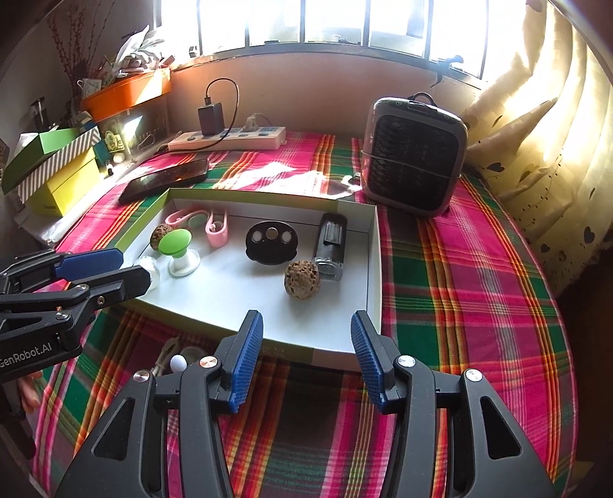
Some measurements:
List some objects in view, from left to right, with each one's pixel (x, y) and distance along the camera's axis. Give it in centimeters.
1. green and white knob: [175, 244]; 18.4 cm
2. pink plastic strap: [179, 219]; 23.1 cm
3. black smartphone: [195, 171]; 32.4 cm
4. black power adapter: [210, 117]; 38.3 cm
5. shallow white box: [213, 301]; 18.2 cm
6. pink plastic strap: [217, 232]; 21.3 cm
7. white power strip: [263, 138]; 38.7 cm
8. black oval plastic object: [269, 243]; 20.5 cm
9. brown walnut: [302, 281]; 16.7 cm
10. black portable heater: [413, 151]; 21.4 cm

